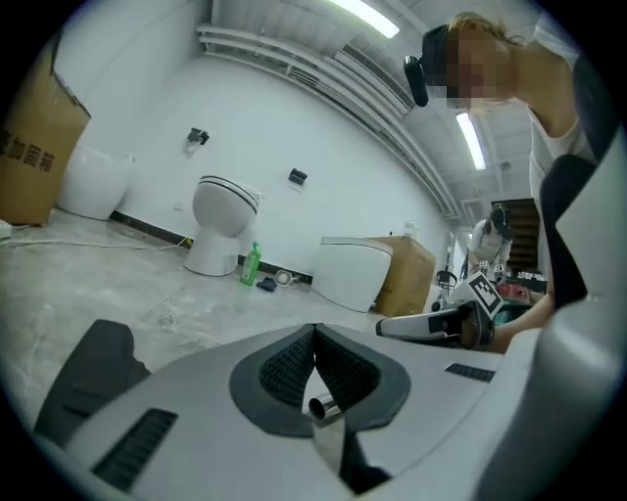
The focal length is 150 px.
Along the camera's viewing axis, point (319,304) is 0.85 meters out.
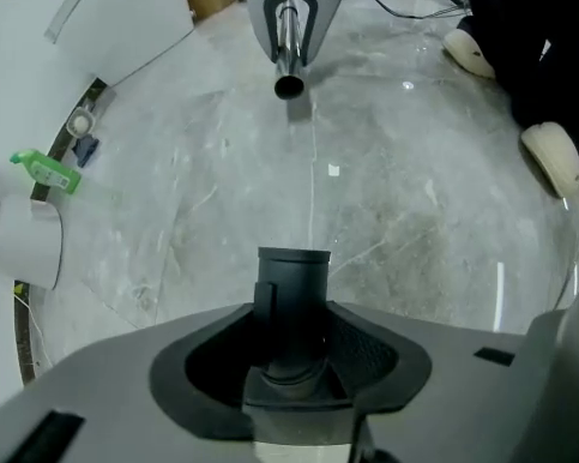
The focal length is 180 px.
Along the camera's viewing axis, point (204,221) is 0.21 meters out.
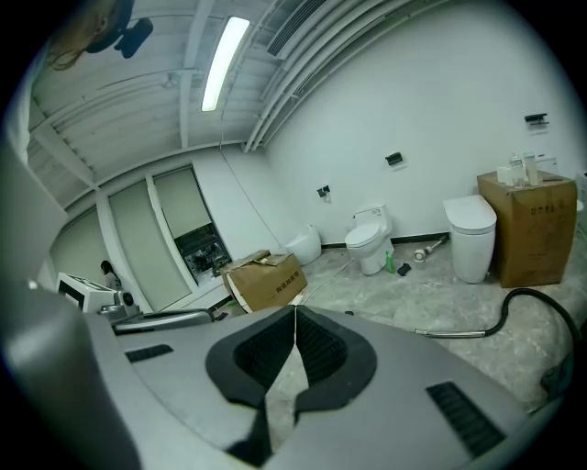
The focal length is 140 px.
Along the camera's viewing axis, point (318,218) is 2.63 meters out.
